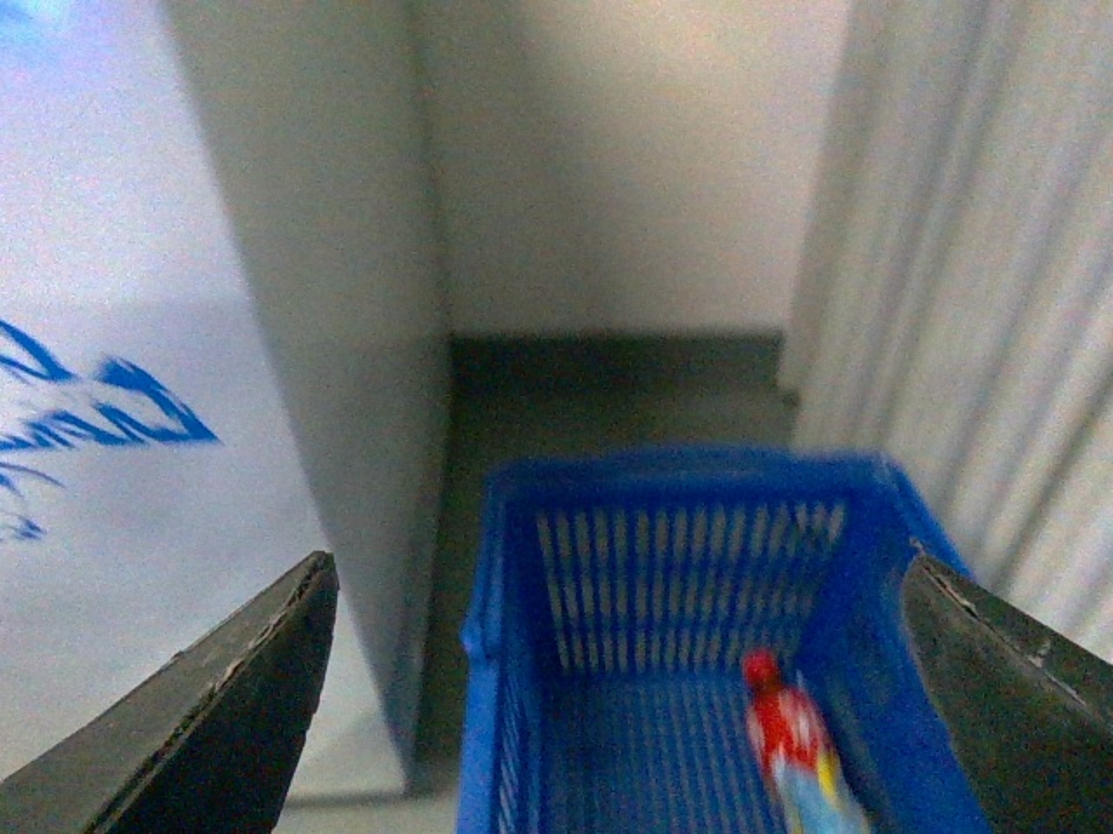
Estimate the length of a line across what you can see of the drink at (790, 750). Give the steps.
Real size ≈ 5.9 cm
Opposite edges: (761, 764), (828, 734)
Apparent size = sqrt((828 - 761)^2 + (764 - 734)^2) = 73 px
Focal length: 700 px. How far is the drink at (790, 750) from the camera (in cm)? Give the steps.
Distance from the camera = focal length * real size / apparent size = 700 * 5.9 / 73 = 56.6 cm
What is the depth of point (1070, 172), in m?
0.415
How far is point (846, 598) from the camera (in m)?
0.560
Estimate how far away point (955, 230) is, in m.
0.534
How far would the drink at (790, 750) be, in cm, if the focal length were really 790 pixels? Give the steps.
Distance from the camera = focal length * real size / apparent size = 790 * 5.9 / 73 = 63.8 cm
